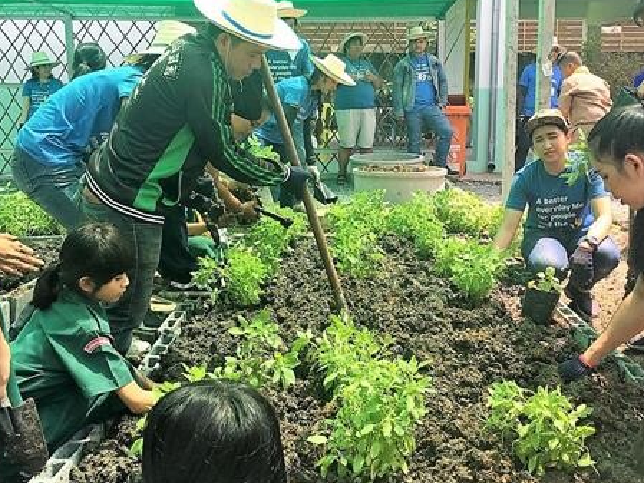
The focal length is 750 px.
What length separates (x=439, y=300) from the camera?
12.8 feet

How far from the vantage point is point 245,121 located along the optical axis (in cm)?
408

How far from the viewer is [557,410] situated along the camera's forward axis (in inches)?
87.1

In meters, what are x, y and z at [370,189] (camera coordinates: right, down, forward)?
(0.46, -0.48, 6.99)

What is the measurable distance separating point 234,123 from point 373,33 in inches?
350

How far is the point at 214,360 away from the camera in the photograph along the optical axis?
3133mm

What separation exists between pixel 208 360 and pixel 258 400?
188 centimetres

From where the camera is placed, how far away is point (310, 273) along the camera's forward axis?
4.62m

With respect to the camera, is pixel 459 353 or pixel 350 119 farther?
pixel 350 119

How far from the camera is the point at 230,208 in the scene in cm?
460

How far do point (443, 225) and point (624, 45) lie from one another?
37.1 ft

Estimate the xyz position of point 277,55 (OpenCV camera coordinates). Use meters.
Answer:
(-0.42, -1.78, 7.12)

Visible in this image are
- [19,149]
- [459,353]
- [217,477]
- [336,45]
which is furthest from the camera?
[336,45]

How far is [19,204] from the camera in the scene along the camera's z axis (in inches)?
244

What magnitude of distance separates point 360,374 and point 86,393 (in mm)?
838

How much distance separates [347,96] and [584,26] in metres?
6.60

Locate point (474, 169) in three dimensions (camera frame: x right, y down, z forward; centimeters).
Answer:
(224, -106, 1101)

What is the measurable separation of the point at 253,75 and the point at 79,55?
7.06ft

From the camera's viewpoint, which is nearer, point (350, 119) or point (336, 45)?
point (350, 119)

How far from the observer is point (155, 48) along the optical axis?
4.30 meters

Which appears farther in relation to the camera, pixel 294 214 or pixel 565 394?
pixel 294 214

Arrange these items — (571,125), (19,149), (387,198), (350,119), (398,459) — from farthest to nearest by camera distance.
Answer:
1. (350,119)
2. (387,198)
3. (571,125)
4. (19,149)
5. (398,459)

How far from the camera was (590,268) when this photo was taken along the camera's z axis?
374 centimetres
